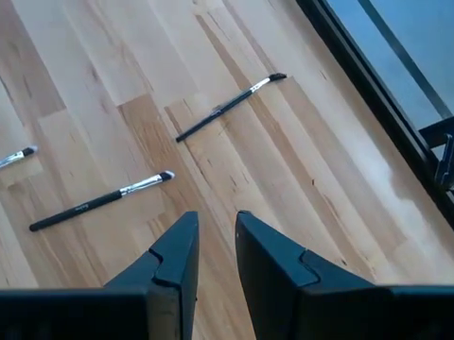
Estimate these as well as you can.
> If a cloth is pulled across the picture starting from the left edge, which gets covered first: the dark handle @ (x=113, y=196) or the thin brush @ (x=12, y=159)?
the thin brush
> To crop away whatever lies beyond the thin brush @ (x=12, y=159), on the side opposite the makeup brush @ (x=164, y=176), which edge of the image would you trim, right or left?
left
